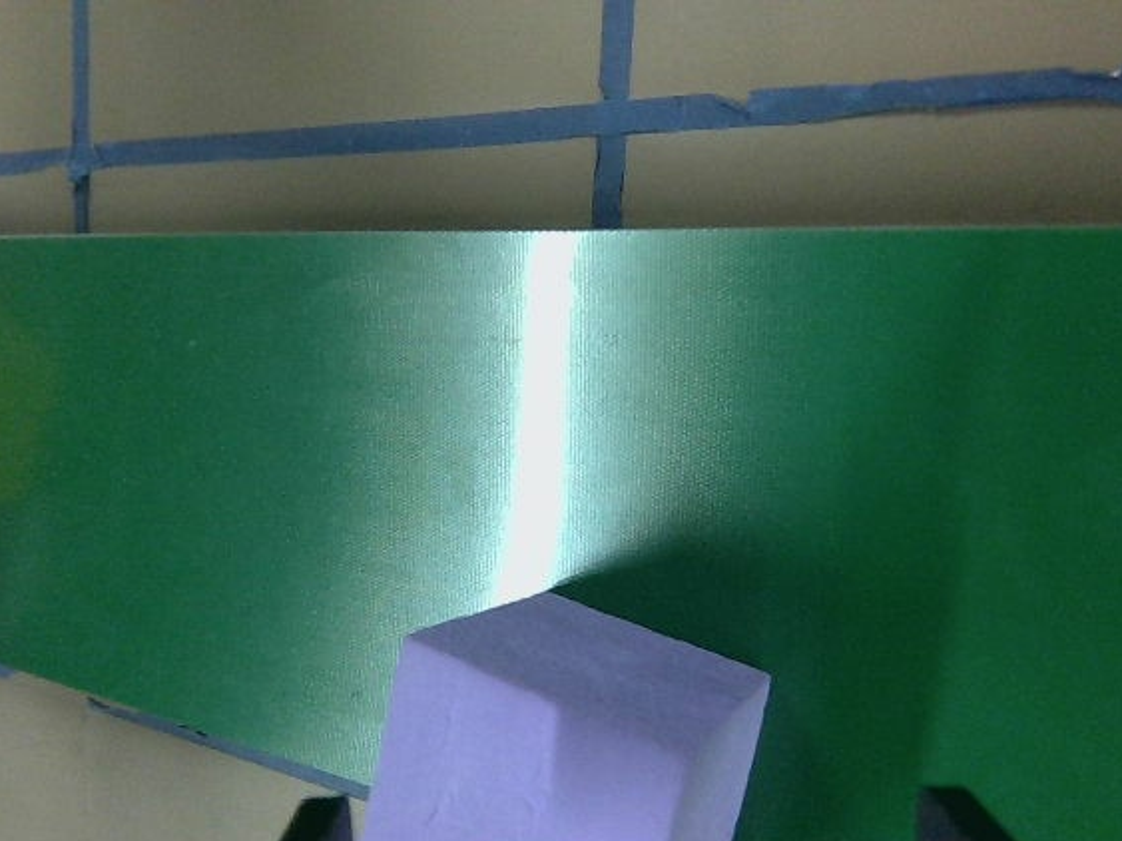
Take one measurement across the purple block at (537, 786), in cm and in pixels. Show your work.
True size ≈ 7.5 cm
Edge pixels: (379, 753), (734, 827)
Size in pixels = sqrt((734 - 379)^2 + (827 - 753)^2) = 363 px
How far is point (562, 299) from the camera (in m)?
0.212
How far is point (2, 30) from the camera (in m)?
0.395
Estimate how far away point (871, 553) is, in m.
0.188
